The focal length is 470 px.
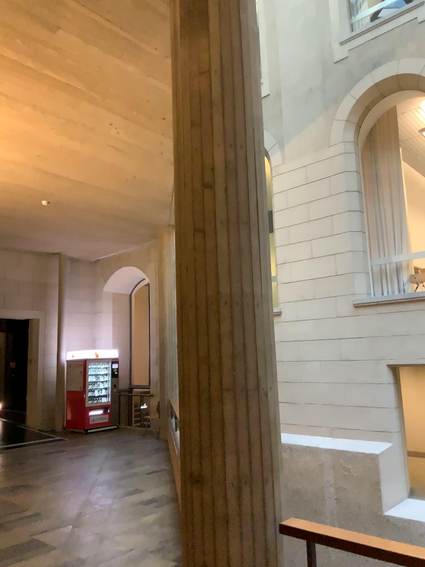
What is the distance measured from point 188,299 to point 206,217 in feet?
1.46

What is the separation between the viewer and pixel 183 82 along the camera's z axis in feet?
8.79

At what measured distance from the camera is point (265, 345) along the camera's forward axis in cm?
243

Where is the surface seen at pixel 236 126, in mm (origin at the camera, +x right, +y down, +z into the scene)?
(139, -834, 2598)

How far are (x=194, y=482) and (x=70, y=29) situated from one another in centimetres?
404

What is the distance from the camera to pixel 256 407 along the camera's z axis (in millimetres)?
2316

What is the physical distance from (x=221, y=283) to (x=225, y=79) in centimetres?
116

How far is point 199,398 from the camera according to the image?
2383 millimetres

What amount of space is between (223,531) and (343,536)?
0.55m

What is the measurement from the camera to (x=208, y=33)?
2.66 metres

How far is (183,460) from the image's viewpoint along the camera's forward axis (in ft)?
7.83

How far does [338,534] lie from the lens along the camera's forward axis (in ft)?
6.63

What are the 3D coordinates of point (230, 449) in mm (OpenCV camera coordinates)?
(90, 829, 2268)

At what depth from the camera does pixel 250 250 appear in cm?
247

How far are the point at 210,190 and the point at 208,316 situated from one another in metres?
0.67

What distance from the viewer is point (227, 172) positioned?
252 cm

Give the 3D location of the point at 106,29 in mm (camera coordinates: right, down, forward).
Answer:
(-986, -2326, 4406)
